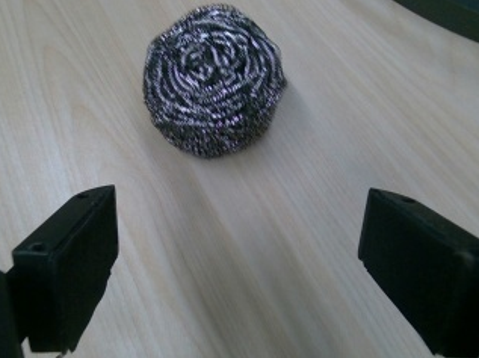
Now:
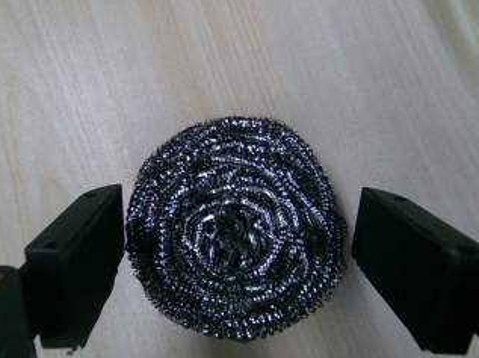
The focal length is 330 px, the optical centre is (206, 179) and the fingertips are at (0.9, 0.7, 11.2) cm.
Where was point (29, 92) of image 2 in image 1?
[59, 55]
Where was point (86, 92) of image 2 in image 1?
[100, 49]
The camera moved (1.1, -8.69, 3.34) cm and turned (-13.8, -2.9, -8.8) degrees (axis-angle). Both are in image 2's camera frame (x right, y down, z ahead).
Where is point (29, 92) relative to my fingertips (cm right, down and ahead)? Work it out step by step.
Match in image 1: (59, 55)
Lens distortion: small
Corrected for the turn = (59, 55) rotated by (13.8, 2.9, 8.8) degrees = (89, -66)
Disparity in y = -66 − 92 = -158 px
Pixels from centre = -66 − 179 = -245 px
Depth = (focal length × move down − pixels from centre × move ahead) ÷ disparity = (330 × (-8.69) − (-245) × 3.34) ÷ (-158) = (-2867.7 − (-818.3)) ÷ (-158) = -2049.4 ÷ (-158) = 13.0 cm
Right of the camera = (x − centre x) × depth ÷ focal length = (29 − 206) × 13.0 ÷ 330 = -7.0 cm
Down from the camera = (y − centre y) × depth ÷ focal length = (92 − 179) × 13.0 ÷ 330 = -3.4 cm
From the fingertips = (right, down, depth) − fingertips = (-7.0, -3.4, 13.0) − (0.9, 0.7, 11.2) = (-7.9, -4.1, 1.8) cm
Between the fingers? no
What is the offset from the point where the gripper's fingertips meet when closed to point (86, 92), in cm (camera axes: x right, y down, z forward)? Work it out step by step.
Match in image 1: (100, 49)
Lens distortion: small
Corrected for the turn = (100, 49) rotated by (13.8, 2.9, 8.8) degrees = (135, -68)
Disparity in y = -68 − 92 = -160 px
Pixels from centre = -68 − 179 = -247 px
Depth = (focal length × move down − pixels from centre × move ahead) ÷ disparity = (330 × (-8.69) − (-247) × 3.34) ÷ (-160) = (-2867.7 − (-824.98)) ÷ (-160) = -2042.72 ÷ (-160) = 12.8 cm
Right of the camera = (x − centre x) × depth ÷ focal length = (86 − 206) × 12.8 ÷ 330 = -4.7 cm
Down from the camera = (y − centre y) × depth ÷ focal length = (92 − 179) × 12.8 ÷ 330 = -3.4 cm
From the fingertips = (right, down, depth) − fingertips = (-4.7, -3.4, 12.8) − (0.9, 0.7, 11.2) = (-5.6, -4.1, 1.6) cm
Between the fingers? no
